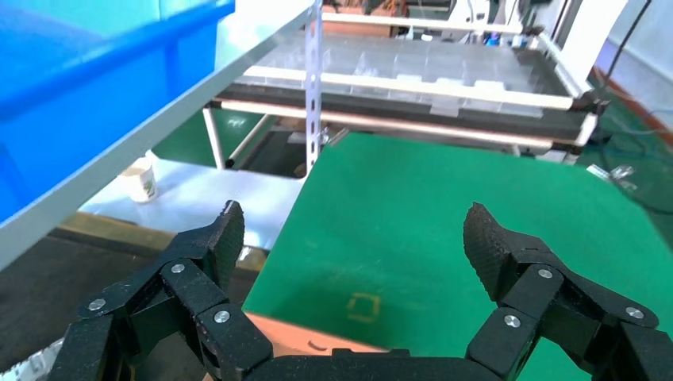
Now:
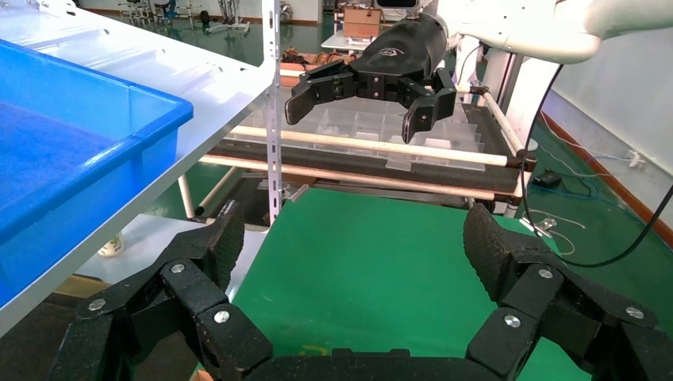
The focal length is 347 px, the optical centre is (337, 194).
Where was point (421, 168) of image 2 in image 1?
[469, 114]
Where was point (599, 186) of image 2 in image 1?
[655, 143]
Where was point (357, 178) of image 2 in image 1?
[398, 124]
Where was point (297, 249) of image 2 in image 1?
[339, 194]
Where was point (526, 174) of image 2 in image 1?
[592, 119]
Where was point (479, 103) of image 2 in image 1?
[532, 46]
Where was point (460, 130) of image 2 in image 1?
[513, 73]
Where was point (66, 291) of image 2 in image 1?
[103, 234]
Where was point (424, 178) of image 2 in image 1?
[473, 124]
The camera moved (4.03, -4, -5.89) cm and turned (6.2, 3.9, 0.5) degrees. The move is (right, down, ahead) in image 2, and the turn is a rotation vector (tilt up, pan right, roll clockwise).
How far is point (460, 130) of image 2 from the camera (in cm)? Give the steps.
Match in image 1: (513, 73)
Lens distortion: small
With the camera's turn undone = (513, 73) rotated by (-6.2, -3.9, -0.5) degrees = (479, 115)
Shift in x = 479 − 460 = 19 px
Pixels from centre = 479 − 337 = 142 px
Depth = (focal length × move right − pixels from centre × move ahead) ÷ shift = (347 × 4.03 − 142 × (-5.89)) ÷ 19 = (1398.41 − (-836.38)) ÷ 19 = 2234.79 ÷ 19 = 117.6 cm
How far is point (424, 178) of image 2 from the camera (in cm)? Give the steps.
Match in image 1: (473, 124)
Lens distortion: small
With the camera's turn undone = (473, 124) rotated by (-6.2, -3.9, -0.5) degrees = (444, 163)
Shift in x = 444 − 424 = 20 px
Pixels from centre = 444 − 337 = 107 px
Depth = (focal length × move right − pixels from centre × move ahead) ÷ shift = (347 × 4.03 − 107 × (-5.89)) ÷ 20 = (1398.41 − (-630.23)) ÷ 20 = 2028.64 ÷ 20 = 101.4 cm
